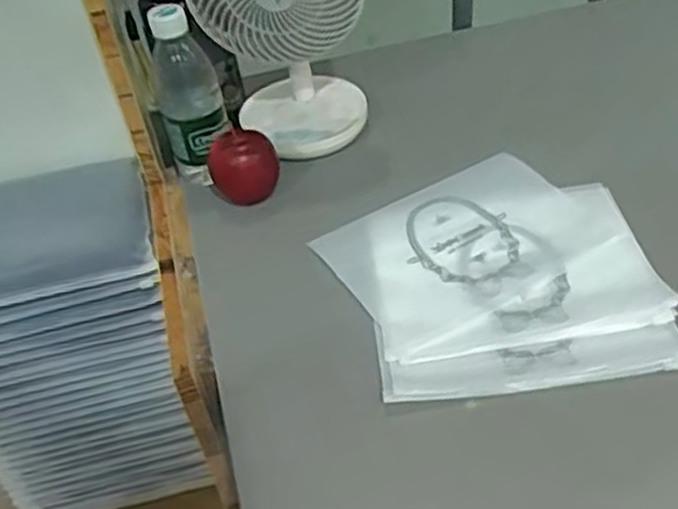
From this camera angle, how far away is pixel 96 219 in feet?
2.359

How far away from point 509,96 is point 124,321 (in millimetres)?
563

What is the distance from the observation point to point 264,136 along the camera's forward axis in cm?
76.7

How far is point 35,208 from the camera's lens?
73.8 cm

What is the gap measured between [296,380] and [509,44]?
589 mm

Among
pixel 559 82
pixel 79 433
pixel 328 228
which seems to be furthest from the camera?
pixel 559 82

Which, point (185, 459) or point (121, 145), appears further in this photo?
point (185, 459)

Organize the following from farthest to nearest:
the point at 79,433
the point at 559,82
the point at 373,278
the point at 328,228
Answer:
the point at 559,82
the point at 79,433
the point at 328,228
the point at 373,278

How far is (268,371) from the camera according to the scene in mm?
622

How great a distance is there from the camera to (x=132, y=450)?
2.853ft

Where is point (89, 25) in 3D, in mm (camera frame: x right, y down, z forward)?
(-215, -199, 696)

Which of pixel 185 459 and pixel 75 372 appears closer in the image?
pixel 75 372

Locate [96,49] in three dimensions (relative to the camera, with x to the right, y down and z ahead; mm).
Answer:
(-213, -182, 712)

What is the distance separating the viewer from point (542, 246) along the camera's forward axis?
66.6 centimetres

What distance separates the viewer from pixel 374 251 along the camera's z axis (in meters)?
0.684

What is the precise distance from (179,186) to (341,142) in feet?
0.566

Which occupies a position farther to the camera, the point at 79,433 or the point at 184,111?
the point at 79,433

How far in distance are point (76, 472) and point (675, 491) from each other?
0.636 m

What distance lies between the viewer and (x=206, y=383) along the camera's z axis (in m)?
0.635

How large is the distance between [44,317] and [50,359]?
55mm

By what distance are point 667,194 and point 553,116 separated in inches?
9.08

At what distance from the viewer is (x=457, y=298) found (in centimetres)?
63.9

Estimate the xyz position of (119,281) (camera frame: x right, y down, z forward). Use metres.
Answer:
(-0.196, 0.024, 0.726)
